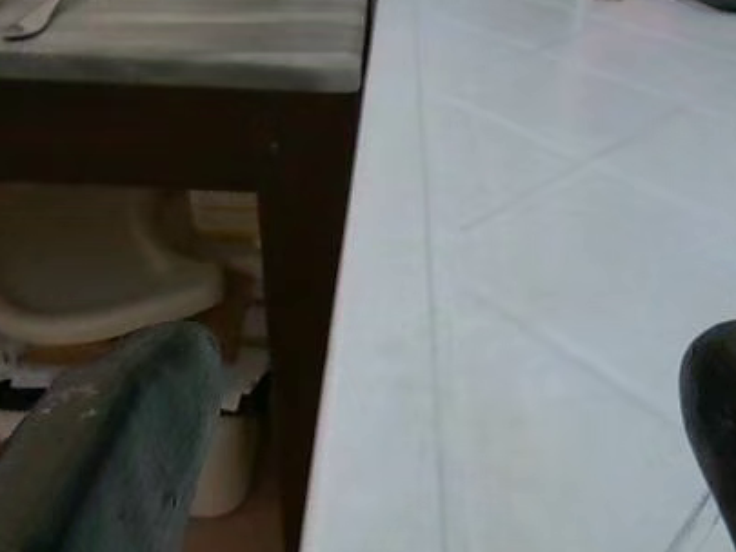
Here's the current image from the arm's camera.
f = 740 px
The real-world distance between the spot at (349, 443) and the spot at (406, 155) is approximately 16.7 cm.
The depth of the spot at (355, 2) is 51.7 cm.
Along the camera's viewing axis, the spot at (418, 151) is 31.4 cm out.
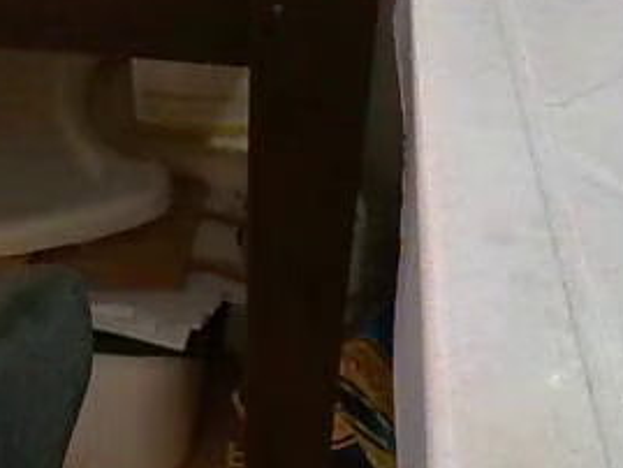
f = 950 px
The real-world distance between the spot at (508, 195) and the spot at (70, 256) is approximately 75.8 cm.
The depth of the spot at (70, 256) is 92.3 cm.
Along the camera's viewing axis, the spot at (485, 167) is 23.1 cm out.
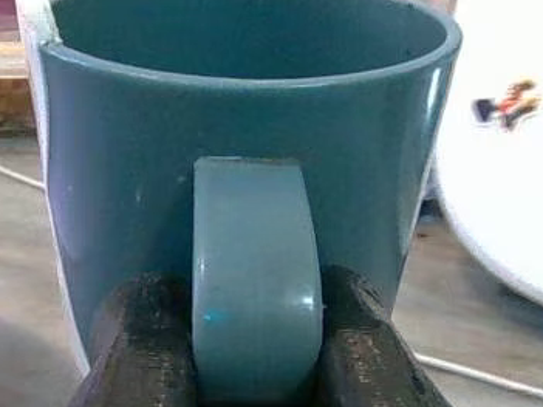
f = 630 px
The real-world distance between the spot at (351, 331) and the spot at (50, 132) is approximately 6.3 cm.
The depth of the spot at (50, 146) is 10.8 cm.
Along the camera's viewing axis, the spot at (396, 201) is 11.2 cm out.
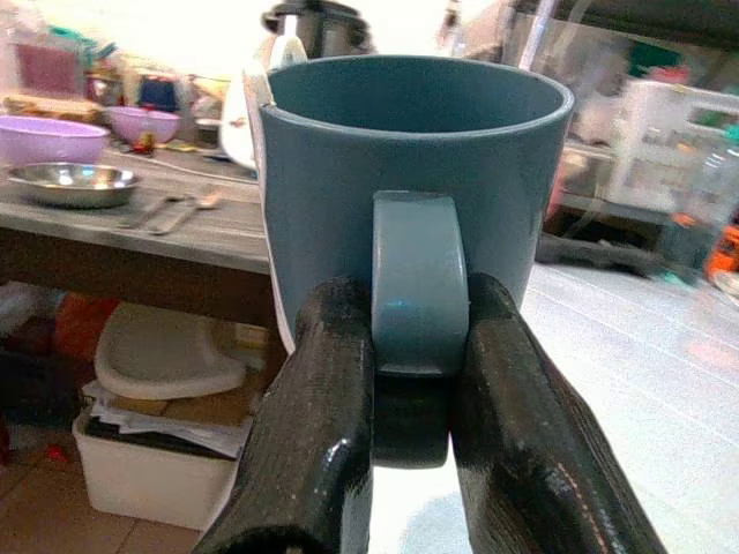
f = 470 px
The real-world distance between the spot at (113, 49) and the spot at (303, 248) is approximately 123.1 cm.
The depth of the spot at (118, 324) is 105.7 cm.
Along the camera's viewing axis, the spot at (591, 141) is 79.0 cm out.
